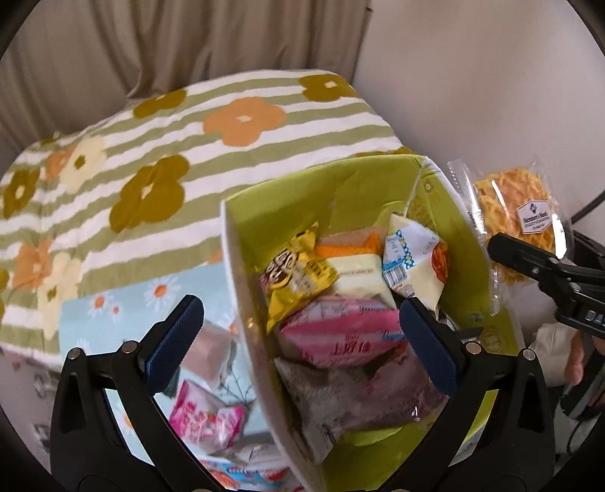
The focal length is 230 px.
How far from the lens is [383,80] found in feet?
3.020

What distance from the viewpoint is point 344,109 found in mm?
803

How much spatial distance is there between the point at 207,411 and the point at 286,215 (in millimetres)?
254

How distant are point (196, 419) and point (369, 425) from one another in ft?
0.645

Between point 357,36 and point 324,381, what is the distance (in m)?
1.401

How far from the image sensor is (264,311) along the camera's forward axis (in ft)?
0.758

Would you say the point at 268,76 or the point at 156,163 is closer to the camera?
the point at 156,163

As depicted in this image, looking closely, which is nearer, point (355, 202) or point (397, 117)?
point (355, 202)

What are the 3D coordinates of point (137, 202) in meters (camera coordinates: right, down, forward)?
(-0.489, -0.090, 0.558)

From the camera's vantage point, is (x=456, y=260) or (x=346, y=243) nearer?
(x=456, y=260)

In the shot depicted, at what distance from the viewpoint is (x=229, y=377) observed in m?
0.244

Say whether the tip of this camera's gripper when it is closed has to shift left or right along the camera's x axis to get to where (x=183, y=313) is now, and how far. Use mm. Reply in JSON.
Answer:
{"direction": "left", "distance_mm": 52}

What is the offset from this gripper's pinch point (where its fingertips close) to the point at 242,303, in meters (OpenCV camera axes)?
(-0.050, 0.024, 0.051)

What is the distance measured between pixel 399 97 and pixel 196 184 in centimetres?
93.7

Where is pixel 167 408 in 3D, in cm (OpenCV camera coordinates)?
(-18.5, 23.8, 20.7)

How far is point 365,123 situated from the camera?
2.488ft

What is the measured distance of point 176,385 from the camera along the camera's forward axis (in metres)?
0.226

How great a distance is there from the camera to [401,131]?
0.946 metres

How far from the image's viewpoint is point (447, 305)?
27.3 cm

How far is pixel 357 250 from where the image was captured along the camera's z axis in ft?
0.900

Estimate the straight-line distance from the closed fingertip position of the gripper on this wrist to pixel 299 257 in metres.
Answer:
0.093

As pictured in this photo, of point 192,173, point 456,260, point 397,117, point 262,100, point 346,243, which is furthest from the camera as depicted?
point 397,117

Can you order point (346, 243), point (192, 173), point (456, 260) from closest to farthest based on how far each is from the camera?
point (456, 260) → point (346, 243) → point (192, 173)

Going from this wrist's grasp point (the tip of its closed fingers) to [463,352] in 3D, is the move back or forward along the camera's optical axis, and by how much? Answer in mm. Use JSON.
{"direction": "back", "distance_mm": 69}

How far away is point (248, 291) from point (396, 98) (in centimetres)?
108.8

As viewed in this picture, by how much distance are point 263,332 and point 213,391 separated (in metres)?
0.135

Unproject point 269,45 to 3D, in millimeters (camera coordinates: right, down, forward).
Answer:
(-169, -923, 868)
